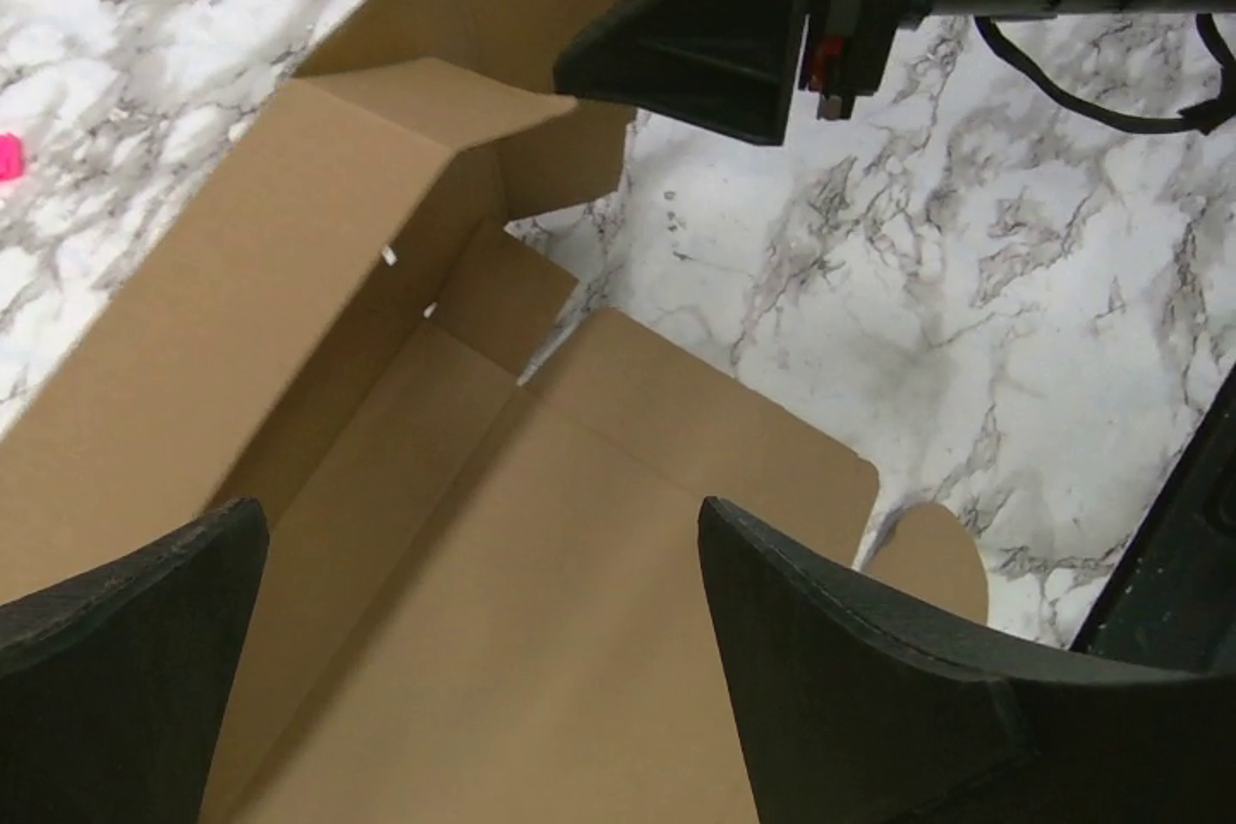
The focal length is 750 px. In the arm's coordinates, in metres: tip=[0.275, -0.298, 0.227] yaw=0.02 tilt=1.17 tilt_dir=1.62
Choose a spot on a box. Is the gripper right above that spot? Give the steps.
Box: pixel (479, 682)
Where the gripper would land: (521, 591)
Error right in the image ≈ -0.020 m
Error up in the image ≈ -0.041 m
Image right, in the arm's axes = (cos(yaw), sin(yaw)) = (cos(0.02), sin(0.02)) = (1.000, 0.020)
Image up, in the arm's axes = (-sin(yaw), cos(yaw)) = (-0.020, 1.000)
Move = error right · image right + error up · image up = -0.020 · (1.000, 0.020) + (-0.041) · (-0.020, 1.000) = (-0.019, -0.041) m
New position = tip + move = (0.275, -0.298) + (-0.019, -0.041) = (0.256, -0.339) m
Distance to move = √((-0.019)² + (-0.041)²) = 0.045 m
Lined up (within 0.02 m)? 0.045 ≥ 0.02, so no
